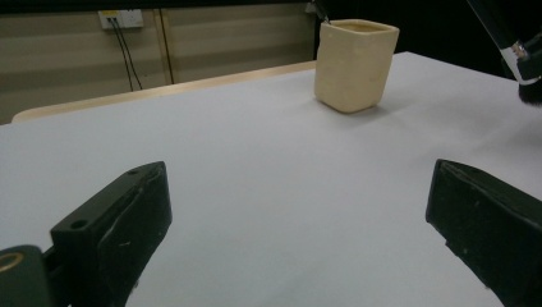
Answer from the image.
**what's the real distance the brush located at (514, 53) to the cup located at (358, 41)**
Roughly 155 millimetres.

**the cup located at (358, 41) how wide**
Just about 96 millimetres.

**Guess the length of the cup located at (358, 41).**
139 millimetres or so.

